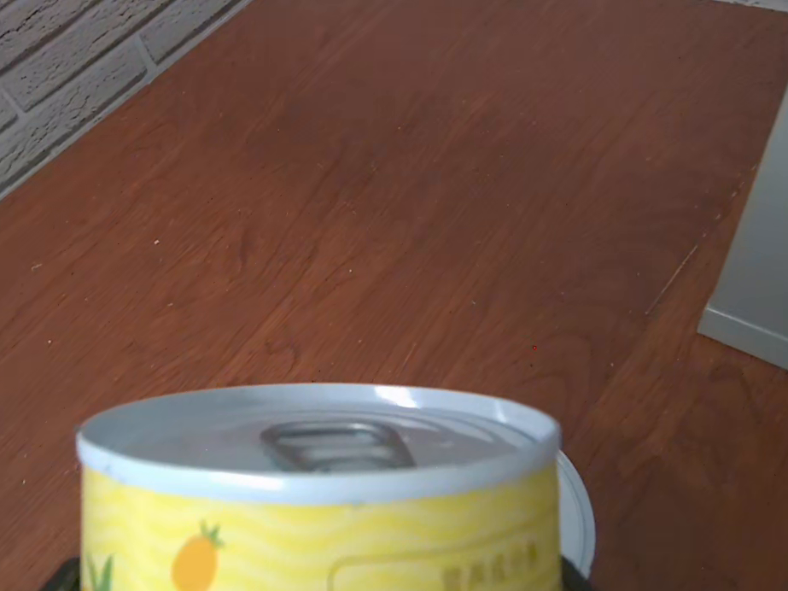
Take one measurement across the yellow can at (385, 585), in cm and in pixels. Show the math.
Physical size ≈ 5.8 cm
Edges: (83, 585), (560, 585)
Size in the image = 560 - 83 = 477 px
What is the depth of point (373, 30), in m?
0.550
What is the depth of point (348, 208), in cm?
41.4
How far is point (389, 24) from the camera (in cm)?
54.8
